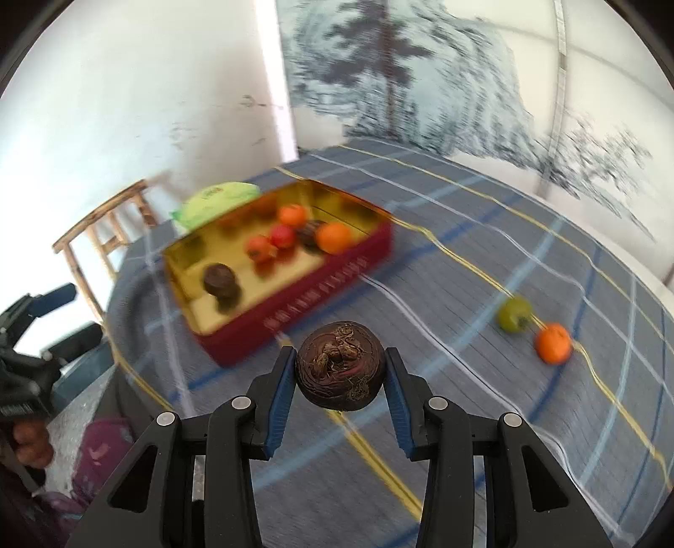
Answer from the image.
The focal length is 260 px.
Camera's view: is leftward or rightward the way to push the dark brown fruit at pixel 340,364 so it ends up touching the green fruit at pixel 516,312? rightward
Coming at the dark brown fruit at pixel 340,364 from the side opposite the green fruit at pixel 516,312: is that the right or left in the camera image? left
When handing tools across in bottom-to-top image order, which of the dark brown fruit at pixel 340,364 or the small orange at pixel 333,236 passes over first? the dark brown fruit
